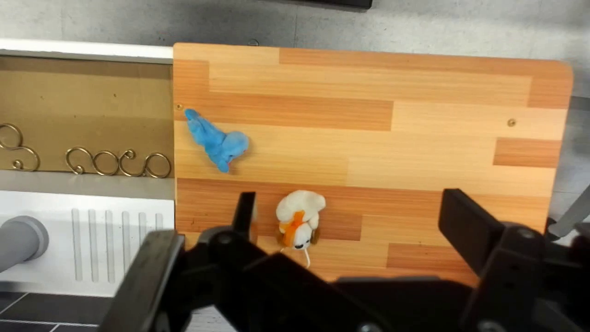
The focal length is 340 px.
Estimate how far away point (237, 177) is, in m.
0.367
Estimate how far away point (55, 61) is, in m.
0.427
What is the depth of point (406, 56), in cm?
34.0
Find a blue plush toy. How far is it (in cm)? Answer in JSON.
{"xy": [226, 145], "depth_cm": 32.8}
